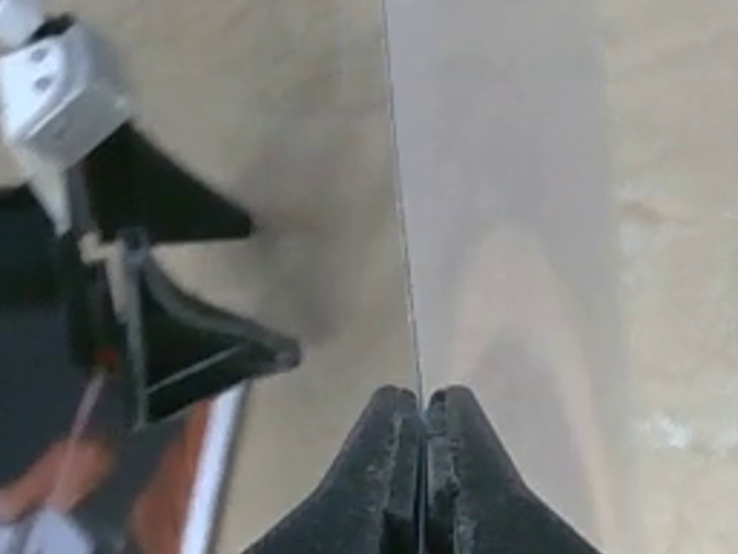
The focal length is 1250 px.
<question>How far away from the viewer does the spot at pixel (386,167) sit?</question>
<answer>0.583 m</answer>
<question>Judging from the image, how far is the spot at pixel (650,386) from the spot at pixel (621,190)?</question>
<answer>0.077 m</answer>
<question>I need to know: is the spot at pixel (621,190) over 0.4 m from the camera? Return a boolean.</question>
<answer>true</answer>
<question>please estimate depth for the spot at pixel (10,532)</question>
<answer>0.787 m</answer>
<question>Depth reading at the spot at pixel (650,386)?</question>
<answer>0.465 m</answer>
